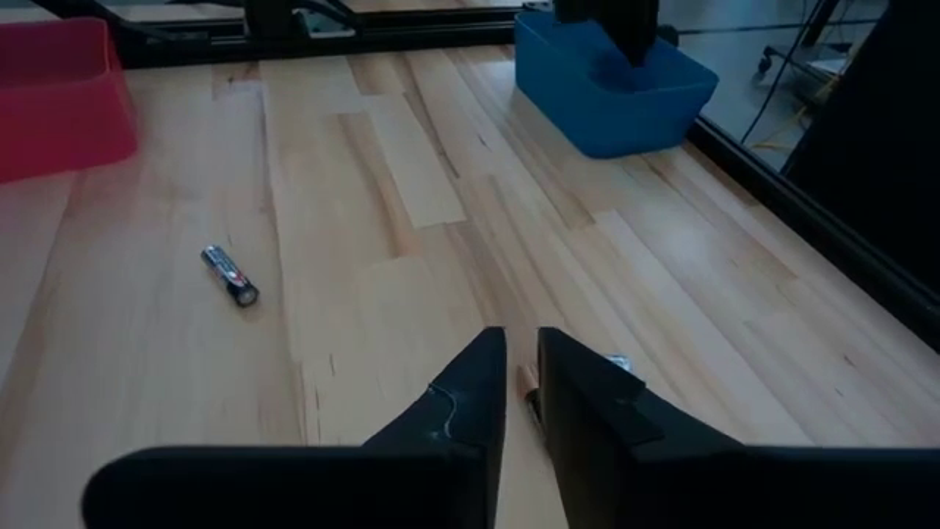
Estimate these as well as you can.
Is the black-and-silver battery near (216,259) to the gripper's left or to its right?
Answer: left
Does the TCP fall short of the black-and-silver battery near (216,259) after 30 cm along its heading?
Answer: nope
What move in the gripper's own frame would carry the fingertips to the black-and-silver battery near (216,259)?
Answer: left by 17.0 cm, down by 4.3 cm, forward by 18.0 cm
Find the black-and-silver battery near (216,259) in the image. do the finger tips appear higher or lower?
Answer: lower
